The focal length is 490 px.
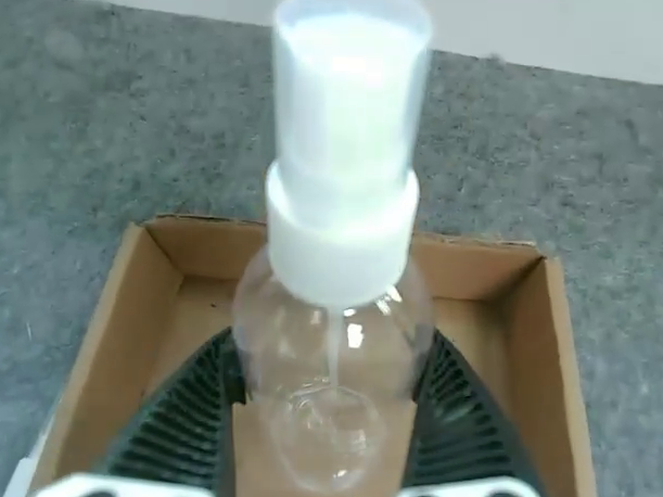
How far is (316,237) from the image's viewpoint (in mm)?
73

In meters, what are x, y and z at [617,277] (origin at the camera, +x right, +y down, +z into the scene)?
(0.125, 0.013, 0.211)

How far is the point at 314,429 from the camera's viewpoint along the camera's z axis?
4.59 inches

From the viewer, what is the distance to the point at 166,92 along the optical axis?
0.887 ft

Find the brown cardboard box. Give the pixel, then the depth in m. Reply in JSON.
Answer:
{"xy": [505, 270], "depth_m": 0.183}

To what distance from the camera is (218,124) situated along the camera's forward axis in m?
0.258

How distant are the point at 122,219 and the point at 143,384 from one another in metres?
0.082

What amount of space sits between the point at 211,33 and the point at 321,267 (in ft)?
0.863

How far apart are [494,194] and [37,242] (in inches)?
8.37

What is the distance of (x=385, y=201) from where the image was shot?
0.069 m

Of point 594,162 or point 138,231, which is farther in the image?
point 594,162

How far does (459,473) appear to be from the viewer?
8.1 centimetres

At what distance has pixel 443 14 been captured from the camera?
0.267 meters

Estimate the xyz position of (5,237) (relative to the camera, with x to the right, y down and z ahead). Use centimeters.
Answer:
(-14.8, -0.5, 22.7)

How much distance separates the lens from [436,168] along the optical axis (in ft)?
0.794

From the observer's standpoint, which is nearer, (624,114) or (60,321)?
(60,321)

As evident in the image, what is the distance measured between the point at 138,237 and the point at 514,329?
144mm

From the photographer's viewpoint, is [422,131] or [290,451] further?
[422,131]

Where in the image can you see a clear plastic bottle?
[331, 333]
